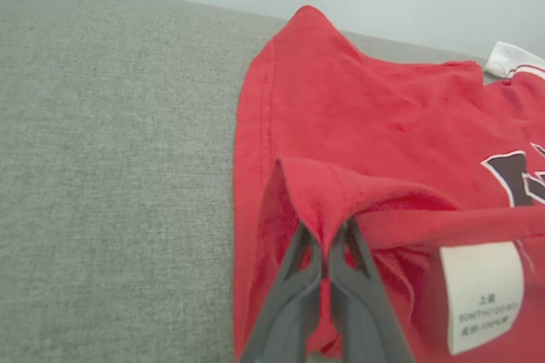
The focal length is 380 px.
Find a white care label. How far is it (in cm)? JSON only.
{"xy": [483, 295], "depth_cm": 12.0}
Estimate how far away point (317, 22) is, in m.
0.258
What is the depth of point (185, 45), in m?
0.239
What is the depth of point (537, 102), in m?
0.329
